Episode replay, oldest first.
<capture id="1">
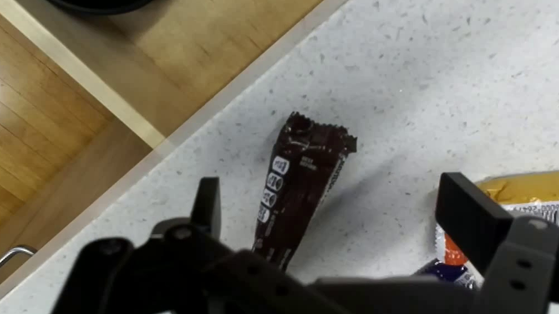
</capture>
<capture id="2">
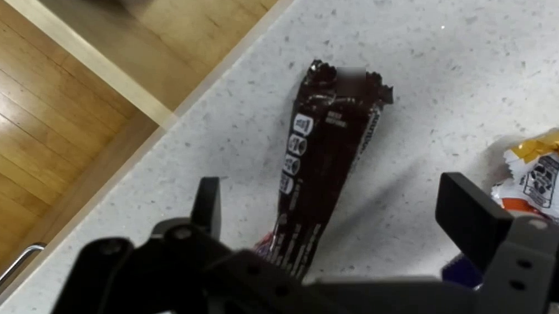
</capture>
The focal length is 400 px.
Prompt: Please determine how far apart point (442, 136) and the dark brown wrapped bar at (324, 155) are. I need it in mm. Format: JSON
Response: {"value_mm": 62}

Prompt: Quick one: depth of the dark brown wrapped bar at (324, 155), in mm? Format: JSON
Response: {"value_mm": 158}

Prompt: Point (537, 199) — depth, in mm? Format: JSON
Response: {"value_mm": 183}

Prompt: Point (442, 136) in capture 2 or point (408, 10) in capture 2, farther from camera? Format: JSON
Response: {"value": "point (442, 136) in capture 2"}

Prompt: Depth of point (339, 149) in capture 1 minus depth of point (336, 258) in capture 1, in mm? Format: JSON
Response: {"value_mm": -57}

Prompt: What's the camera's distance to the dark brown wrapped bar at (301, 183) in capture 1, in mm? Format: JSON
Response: {"value_mm": 186}

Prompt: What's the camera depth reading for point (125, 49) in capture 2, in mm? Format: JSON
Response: {"value_mm": 249}

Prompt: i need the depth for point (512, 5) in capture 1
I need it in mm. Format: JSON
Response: {"value_mm": 179}

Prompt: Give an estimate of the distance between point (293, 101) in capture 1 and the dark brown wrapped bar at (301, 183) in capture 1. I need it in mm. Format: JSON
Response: {"value_mm": 39}

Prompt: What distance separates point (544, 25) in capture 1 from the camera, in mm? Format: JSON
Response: {"value_mm": 184}

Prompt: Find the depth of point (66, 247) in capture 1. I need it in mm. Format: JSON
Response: {"value_mm": 226}

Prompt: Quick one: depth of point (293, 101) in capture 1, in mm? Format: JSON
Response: {"value_mm": 193}

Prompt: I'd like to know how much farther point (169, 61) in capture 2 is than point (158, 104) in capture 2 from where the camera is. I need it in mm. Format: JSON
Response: {"value_mm": 55}

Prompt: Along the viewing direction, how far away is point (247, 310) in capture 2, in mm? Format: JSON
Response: {"value_mm": 85}

